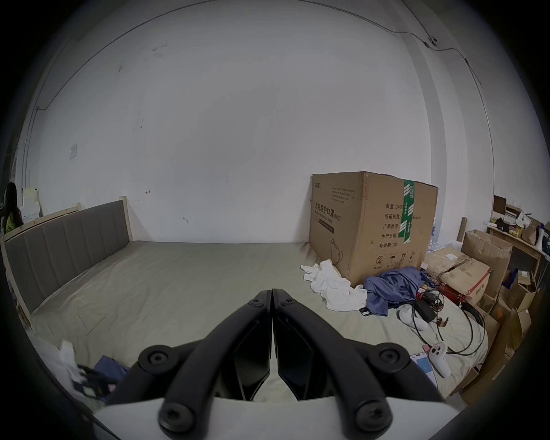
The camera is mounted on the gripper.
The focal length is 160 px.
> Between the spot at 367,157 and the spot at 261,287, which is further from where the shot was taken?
the spot at 367,157
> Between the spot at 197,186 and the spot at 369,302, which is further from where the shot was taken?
the spot at 197,186
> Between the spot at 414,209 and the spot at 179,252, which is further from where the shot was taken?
the spot at 179,252
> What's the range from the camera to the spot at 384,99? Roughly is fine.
approximately 965 mm
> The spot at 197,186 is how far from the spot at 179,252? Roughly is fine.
approximately 470 mm
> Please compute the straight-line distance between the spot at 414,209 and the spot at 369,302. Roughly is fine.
approximately 457 mm
